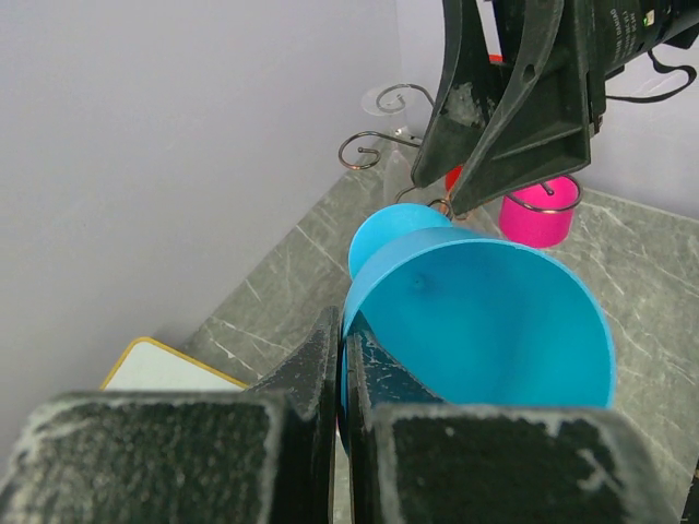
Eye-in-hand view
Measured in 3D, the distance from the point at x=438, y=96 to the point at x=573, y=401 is 0.208 metres.
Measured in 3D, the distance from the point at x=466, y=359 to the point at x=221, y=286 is 0.643 metres.
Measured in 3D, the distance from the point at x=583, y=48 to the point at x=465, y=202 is 0.095 metres.
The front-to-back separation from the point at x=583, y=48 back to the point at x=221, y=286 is 0.547 metres.
